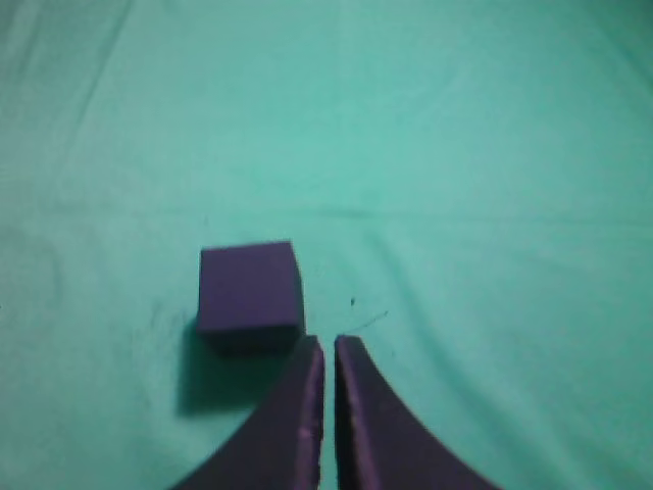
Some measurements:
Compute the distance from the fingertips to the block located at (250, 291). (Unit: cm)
18

